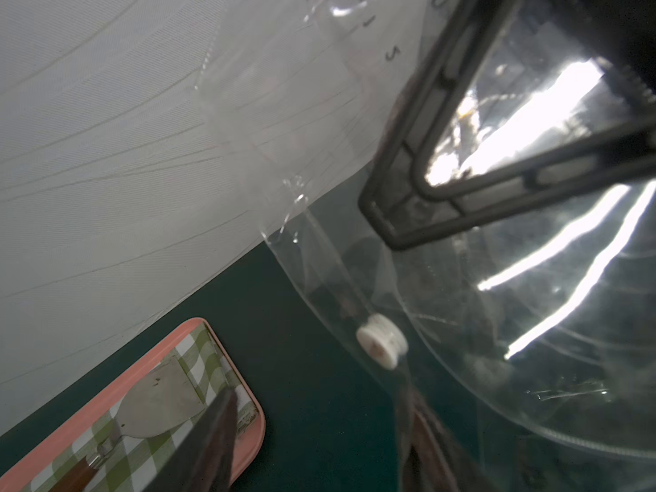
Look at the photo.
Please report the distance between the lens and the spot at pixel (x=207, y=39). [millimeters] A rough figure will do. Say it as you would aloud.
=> three hundred seventy-seven millimetres
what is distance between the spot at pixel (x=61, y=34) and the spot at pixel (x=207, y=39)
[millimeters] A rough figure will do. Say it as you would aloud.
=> one hundred fifty-three millimetres
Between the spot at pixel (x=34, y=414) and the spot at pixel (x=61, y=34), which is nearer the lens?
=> the spot at pixel (x=61, y=34)
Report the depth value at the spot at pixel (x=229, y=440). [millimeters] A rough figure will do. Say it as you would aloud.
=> eighty-seven millimetres
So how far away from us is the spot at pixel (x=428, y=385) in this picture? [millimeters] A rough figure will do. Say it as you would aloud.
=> two hundred thirty millimetres
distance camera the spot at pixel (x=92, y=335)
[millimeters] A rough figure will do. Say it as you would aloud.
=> four hundred eighteen millimetres
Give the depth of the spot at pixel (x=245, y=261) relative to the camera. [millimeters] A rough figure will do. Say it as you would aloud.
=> five hundred three millimetres
